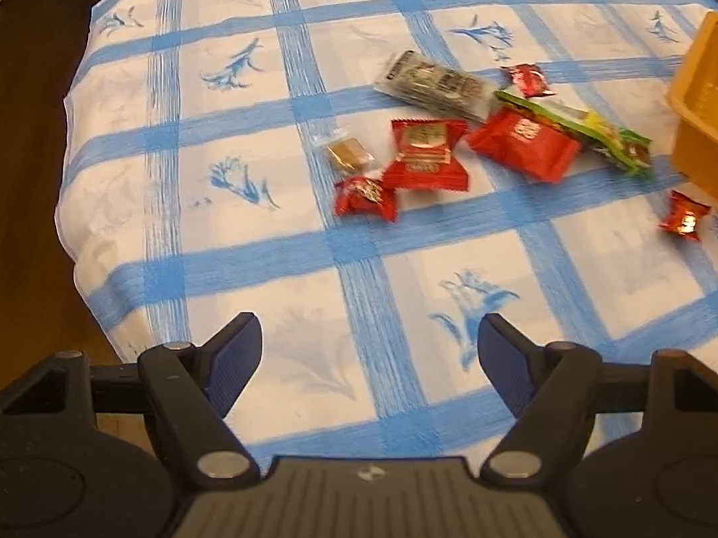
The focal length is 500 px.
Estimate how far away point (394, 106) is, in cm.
36.0
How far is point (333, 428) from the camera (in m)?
0.229
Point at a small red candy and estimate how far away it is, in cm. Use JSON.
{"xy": [358, 195], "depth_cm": 29.1}
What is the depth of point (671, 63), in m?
0.423
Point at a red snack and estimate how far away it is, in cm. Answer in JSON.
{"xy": [425, 162], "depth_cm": 29.3}
